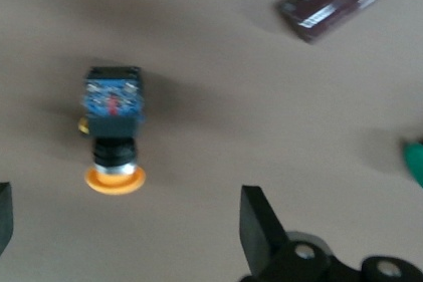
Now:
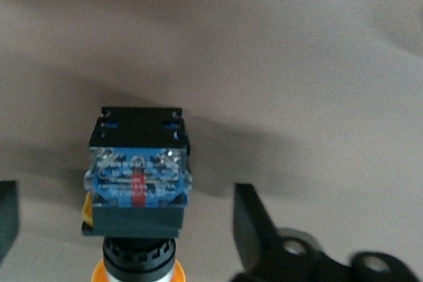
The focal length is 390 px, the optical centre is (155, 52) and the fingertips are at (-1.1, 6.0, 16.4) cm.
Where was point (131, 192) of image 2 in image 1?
[109, 107]
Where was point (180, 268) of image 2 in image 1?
[141, 169]
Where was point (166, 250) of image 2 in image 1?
[132, 150]
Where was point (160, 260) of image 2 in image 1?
[127, 153]
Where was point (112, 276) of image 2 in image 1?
[98, 165]
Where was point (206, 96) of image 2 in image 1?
[151, 60]
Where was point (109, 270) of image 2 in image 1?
[96, 162]
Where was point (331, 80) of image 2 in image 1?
[222, 47]
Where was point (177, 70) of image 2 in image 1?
[134, 44]
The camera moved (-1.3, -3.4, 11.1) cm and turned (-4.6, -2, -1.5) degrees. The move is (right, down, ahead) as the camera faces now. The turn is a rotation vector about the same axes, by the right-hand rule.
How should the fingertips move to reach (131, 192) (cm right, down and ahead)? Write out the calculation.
In image 1: (109, 107)
Lens distortion: small
Corrected for the turn = (109, 107) rotated by (4.6, 2, 1.5) degrees = (122, 74)
Parallax in y = 74 − 192 = -118 px
Pixels from centre = 74 − 52 = 22 px
Depth = (focal length × move down − pixels from centre × move ahead) / parallax = (390 × (-3.4) − 22 × 11.1) / (-118) = (-1326 − 244.2) / (-118) = -1570.2 / (-118) = 13.3 cm
Right of the camera = (x − centre x) × depth / focal length = (131 − 155) × 13.3 / 390 = -0.8 cm
Down from the camera = (y − centre y) × depth / focal length = (192 − 52) × 13.3 / 390 = 4.8 cm
From the fingertips = (right, down, depth) − fingertips = (-0.8, 4.8, 13.3) − (-1.1, 6.0, 16.4) = (0.3, -1.2, -3.1) cm
Between the fingers? maybe
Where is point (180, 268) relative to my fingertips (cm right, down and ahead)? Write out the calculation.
In image 1: (141, 169)
Lens distortion: small
Corrected for the turn = (141, 169) rotated by (4.6, 2, 1.5) degrees = (152, 135)
Parallax in y = 135 − 268 = -133 px
Pixels from centre = 135 − 52 = 83 px
Depth = (focal length × move down − pixels from centre × move ahead) / parallax = (390 × (-3.4) − 83 × 11.1) / (-133) = (-1326 − 921.3) / (-133) = -2247.3 / (-133) = 16.9 cm
Right of the camera = (x − centre x) × depth / focal length = (180 − 155) × 16.9 / 390 = 1.1 cm
Down from the camera = (y − centre y) × depth / focal length = (268 − 52) × 16.9 / 390 = 9.4 cm
From the fingertips = (right, down, depth) − fingertips = (1.1, 9.4, 16.9) − (-1.1, 6.0, 16.4) = (2.2, 3.4, 0.5) cm
Between the fingers? no
